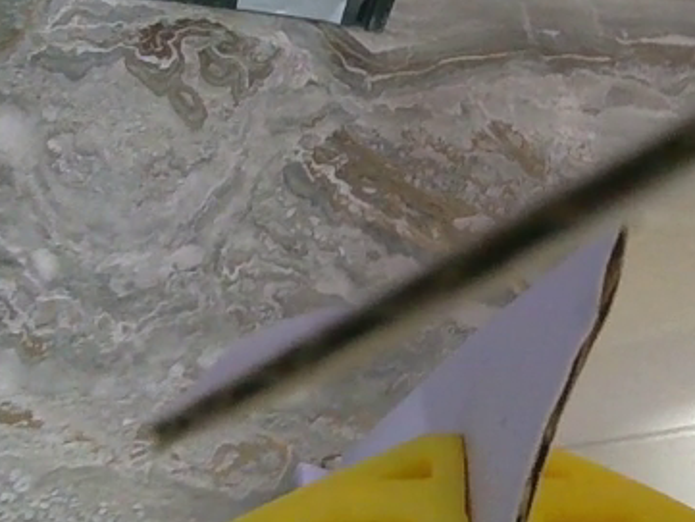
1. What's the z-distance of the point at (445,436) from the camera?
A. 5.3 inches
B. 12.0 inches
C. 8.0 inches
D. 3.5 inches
D. 3.5 inches
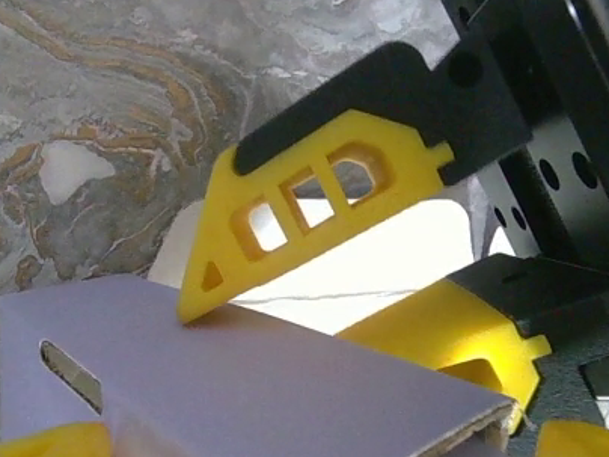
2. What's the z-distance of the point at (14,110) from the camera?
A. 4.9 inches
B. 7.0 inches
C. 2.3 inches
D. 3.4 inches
B. 7.0 inches
